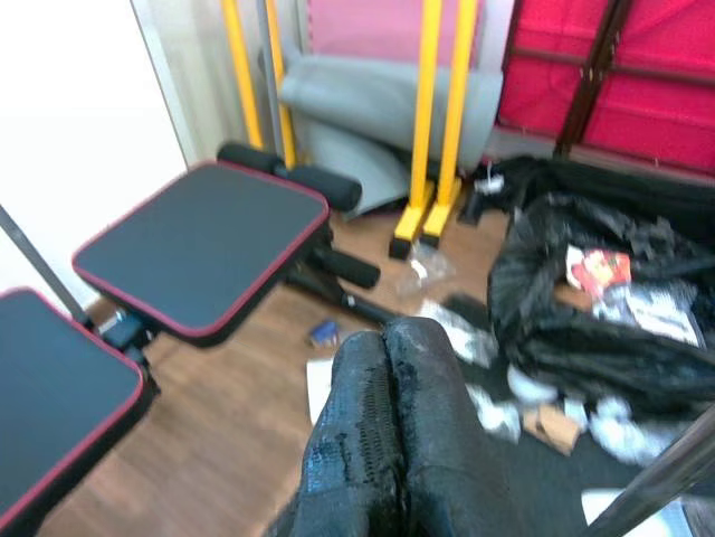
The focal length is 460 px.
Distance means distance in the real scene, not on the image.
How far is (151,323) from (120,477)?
0.470 m

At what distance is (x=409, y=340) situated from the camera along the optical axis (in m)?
0.083

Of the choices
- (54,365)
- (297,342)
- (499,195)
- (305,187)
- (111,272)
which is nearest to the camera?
(54,365)

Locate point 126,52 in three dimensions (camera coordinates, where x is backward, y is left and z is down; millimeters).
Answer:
(-981, 515, -470)

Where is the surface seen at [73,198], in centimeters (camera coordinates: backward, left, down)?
(-98.8, 63.6, -15.2)

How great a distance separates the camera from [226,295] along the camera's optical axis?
578 millimetres

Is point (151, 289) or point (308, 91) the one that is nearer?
point (151, 289)

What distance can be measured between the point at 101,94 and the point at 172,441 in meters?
0.745

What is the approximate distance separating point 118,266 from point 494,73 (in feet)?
3.404

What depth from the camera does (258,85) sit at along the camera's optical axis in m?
1.385

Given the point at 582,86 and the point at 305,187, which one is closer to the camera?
the point at 305,187

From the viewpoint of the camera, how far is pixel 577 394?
885 mm

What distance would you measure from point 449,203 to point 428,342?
50.64 inches

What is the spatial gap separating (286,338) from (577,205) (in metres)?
0.738

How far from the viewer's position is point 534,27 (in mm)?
1139

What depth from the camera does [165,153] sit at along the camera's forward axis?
3.765 ft

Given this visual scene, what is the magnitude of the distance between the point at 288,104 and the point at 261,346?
654mm

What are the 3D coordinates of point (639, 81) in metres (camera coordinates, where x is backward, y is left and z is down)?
(-1.091, -0.668, -0.452)

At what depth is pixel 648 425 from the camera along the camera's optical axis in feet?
2.797

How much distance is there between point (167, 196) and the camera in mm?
747

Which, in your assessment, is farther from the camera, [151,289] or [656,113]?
[656,113]

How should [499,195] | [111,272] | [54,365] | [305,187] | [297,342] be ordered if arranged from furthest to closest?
1. [499,195]
2. [297,342]
3. [305,187]
4. [111,272]
5. [54,365]

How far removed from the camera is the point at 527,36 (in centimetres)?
115.9
